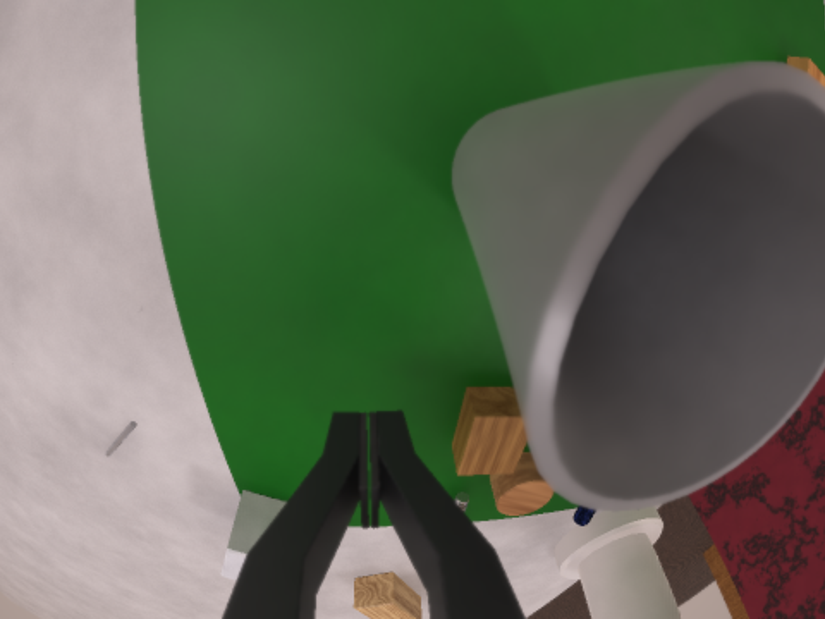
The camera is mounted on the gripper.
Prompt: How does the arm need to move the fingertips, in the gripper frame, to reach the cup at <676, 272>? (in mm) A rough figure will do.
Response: 76mm to the right, 64mm up, 17mm back

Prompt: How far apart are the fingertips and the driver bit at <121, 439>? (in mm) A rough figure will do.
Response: 158mm

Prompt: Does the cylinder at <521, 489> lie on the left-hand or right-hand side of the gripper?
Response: right

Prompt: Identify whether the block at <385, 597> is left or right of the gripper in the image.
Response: right

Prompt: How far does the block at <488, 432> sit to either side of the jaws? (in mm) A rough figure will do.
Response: 50mm to the right

